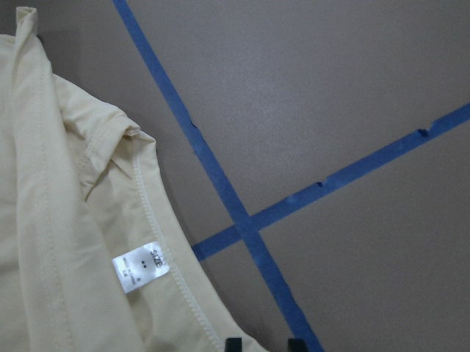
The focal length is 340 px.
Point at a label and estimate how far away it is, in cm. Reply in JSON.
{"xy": [141, 265], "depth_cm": 19.0}
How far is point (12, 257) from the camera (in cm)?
20.6
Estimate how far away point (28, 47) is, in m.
0.256
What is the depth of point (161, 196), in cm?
20.9
